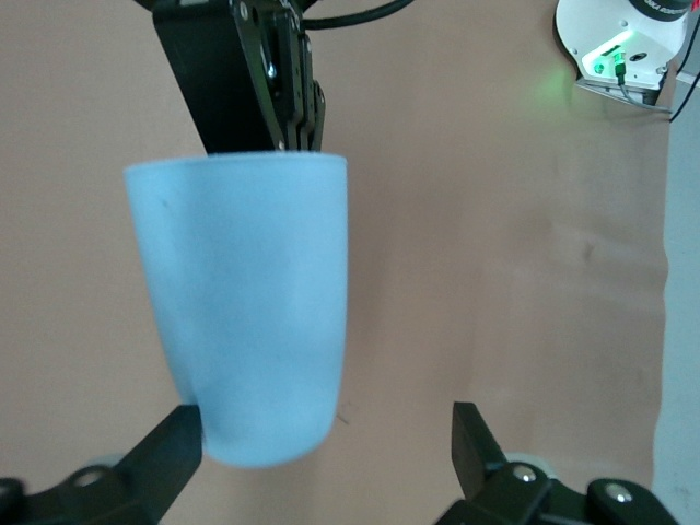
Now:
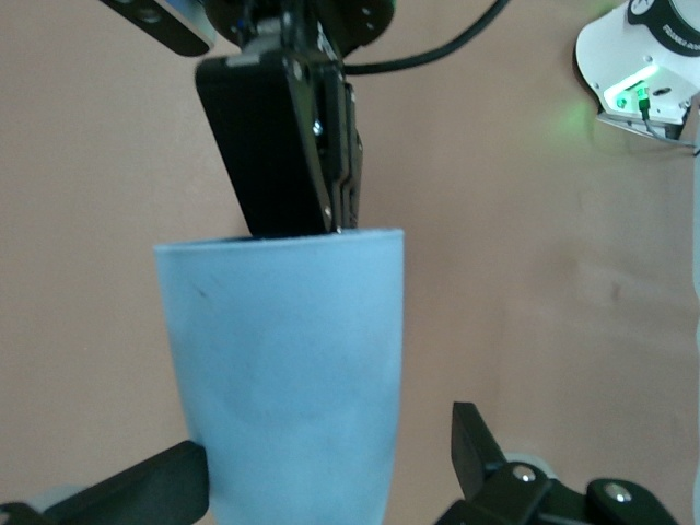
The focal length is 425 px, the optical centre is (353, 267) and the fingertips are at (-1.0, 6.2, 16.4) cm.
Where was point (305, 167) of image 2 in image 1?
[256, 103]
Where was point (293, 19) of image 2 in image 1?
out of view
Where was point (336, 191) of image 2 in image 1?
[291, 132]
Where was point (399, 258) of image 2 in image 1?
[341, 181]
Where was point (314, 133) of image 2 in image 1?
[267, 75]
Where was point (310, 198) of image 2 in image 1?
[263, 133]
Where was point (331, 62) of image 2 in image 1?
[284, 10]
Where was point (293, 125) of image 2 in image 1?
[242, 61]
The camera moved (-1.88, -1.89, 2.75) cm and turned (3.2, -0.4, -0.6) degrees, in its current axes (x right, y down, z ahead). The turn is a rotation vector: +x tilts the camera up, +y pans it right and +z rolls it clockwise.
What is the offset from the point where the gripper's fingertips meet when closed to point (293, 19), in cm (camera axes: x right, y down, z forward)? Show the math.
Same point in image 1: out of view, so can't triangulate
Depth by eye ≈ 16.1 cm
Right of the camera = (x − centre x) × depth / focal length = (293 − 353) × 16.1 / 425 = -2.3 cm
Down from the camera = (y − centre y) × depth / focal length = (19 − 267) × 16.1 / 425 = -9.4 cm
From the fingertips = (right, down, depth) − fingertips = (-2.3, -9.4, 16.1) − (-1.0, 6.2, 16.4) = (-1.3, -15.6, -0.3) cm
Between the fingers? no
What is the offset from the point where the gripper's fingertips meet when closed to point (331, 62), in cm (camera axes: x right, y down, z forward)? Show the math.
Same point in image 1: (284, 10)
Lens distortion: small
Corrected for the turn = (284, 10) rotated by (-3.2, 0.4, 0.6) degrees = (292, 41)
Disparity in x = 292 − 331 = -39 px
Pixels from centre = 292 − 353 = -61 px
Depth = (focal length × move right − pixels from centre × move ahead) / disparity = (425 × (-1.88) − (-61) × 2.75) / (-39) = (-799 − (-167.75)) / (-39) = -631.25 / (-39) = 16.2 cm
Right of the camera = (x − centre x) × depth / focal length = (331 − 353) × 16.2 / 425 = -0.8 cm
Down from the camera = (y − centre y) × depth / focal length = (62 − 267) × 16.2 / 425 = -7.8 cm
From the fingertips = (right, down, depth) − fingertips = (-0.8, -7.8, 16.2) − (-1.0, 6.2, 16.4) = (0.2, -14.0, -0.2) cm
Between the fingers? no
